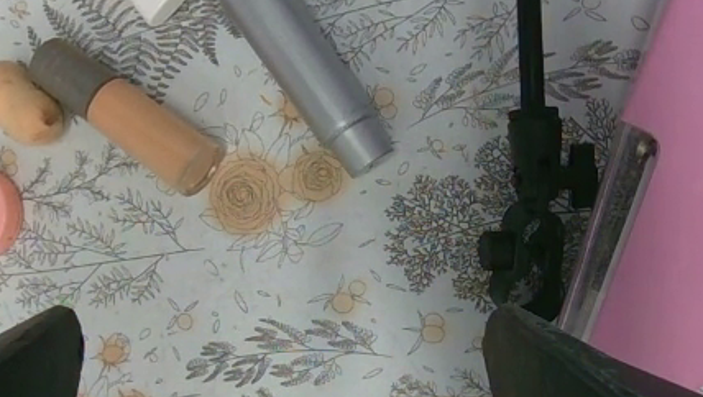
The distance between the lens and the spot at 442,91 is three hundred sixty-one millimetres.
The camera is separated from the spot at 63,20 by four hundred seven millimetres.
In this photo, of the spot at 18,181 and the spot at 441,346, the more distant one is the spot at 18,181.
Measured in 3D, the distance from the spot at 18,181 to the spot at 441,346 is two hundred sixty-two millimetres.
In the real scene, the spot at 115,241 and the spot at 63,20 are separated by one hundred thirty-five millimetres, point to point.
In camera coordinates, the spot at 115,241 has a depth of three hundred ninety-three millimetres.
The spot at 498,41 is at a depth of three hundred fifty-six millimetres.
